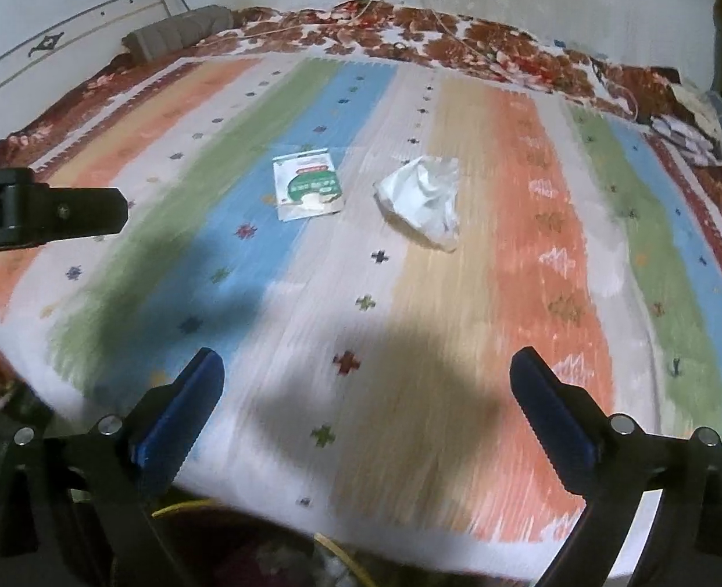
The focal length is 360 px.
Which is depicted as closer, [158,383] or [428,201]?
[158,383]

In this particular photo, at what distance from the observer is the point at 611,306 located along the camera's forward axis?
310 millimetres

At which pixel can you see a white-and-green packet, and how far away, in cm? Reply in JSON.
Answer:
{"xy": [308, 188], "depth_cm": 37.2}

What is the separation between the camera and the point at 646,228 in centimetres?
38.5

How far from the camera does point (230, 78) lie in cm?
65.6

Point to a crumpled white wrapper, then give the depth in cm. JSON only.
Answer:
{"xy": [421, 202], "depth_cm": 32.1}

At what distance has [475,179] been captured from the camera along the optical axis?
430 millimetres

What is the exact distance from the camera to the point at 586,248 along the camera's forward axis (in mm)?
361

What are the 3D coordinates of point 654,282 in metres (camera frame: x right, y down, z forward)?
(0.356, -0.001, 0.326)

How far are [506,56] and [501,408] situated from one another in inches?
36.53

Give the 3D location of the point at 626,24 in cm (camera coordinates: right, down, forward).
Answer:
(85.1, -81.4, 63.9)

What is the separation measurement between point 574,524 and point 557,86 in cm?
92.9

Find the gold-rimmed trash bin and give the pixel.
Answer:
(364, 580)

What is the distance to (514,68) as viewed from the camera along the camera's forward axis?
0.737 m

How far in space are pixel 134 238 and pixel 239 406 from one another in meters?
0.247

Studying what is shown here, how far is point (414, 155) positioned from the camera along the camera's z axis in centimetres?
45.8

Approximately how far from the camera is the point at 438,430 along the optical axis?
242 mm

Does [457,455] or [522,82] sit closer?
[457,455]

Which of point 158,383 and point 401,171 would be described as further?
point 401,171

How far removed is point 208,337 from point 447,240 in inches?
9.12
